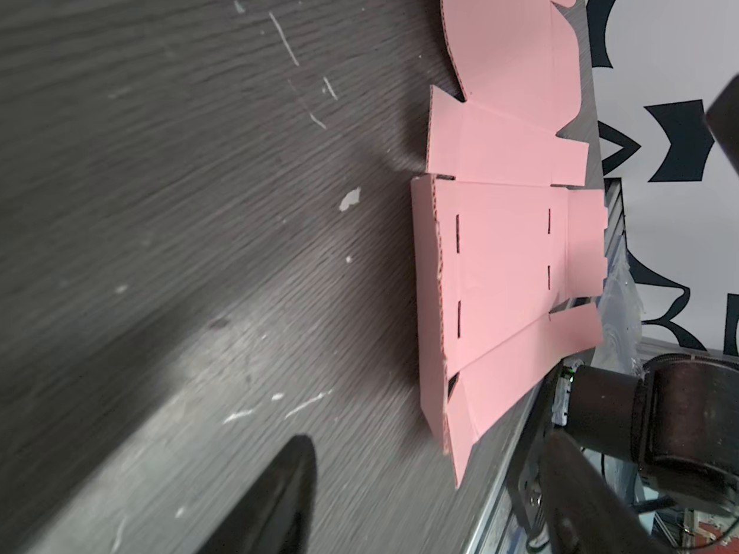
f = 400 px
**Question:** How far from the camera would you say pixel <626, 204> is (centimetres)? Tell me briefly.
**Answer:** 50.7 cm.

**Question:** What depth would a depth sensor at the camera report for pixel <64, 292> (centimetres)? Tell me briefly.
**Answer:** Depth: 10.2 cm.

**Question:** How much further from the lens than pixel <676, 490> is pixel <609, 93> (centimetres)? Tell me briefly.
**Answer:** 18.7 cm farther.

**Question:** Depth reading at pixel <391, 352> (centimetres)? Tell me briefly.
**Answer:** It's roughly 18.5 cm from the lens.

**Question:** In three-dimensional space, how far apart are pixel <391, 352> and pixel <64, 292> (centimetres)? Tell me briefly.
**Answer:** Around 11.9 cm.

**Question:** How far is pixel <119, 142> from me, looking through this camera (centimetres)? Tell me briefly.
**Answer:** Approximately 10.4 cm.

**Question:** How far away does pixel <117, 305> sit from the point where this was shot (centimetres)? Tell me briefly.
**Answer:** Its depth is about 10.9 cm.

